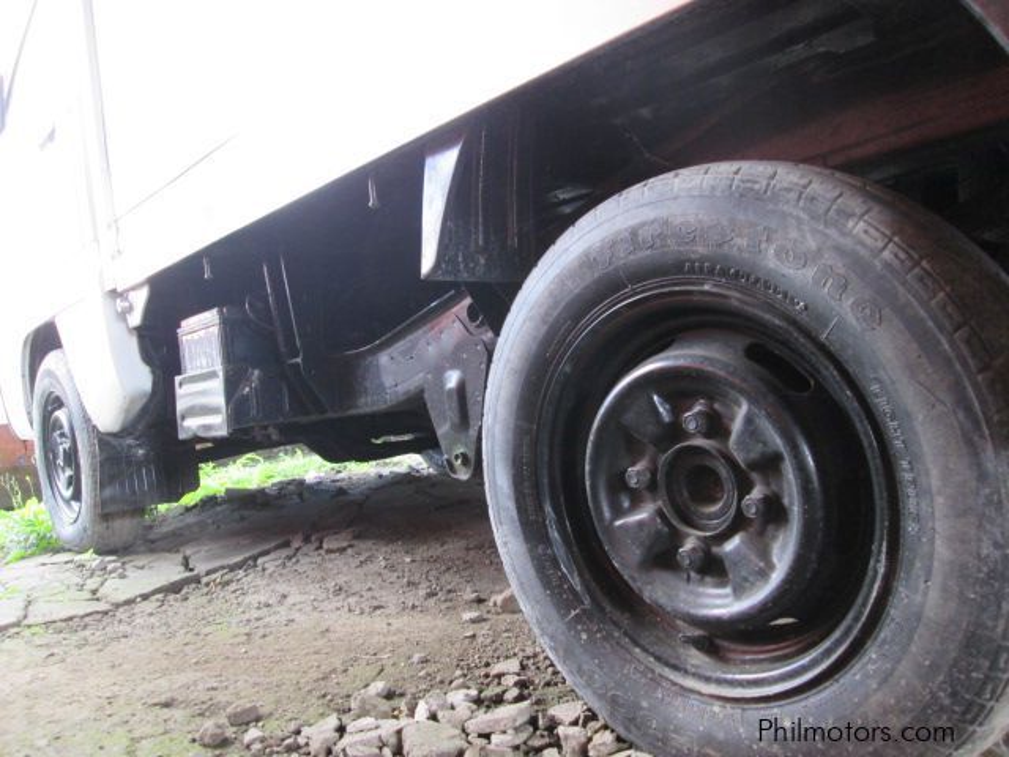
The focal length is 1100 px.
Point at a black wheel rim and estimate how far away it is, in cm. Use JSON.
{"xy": [716, 489], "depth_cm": 83.6}
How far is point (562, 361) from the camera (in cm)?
88.0
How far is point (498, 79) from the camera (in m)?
0.852
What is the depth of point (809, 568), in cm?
78.4
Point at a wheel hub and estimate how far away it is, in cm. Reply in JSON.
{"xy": [714, 481], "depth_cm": 83.7}
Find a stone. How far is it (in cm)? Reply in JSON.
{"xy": [502, 719], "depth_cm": 91.4}
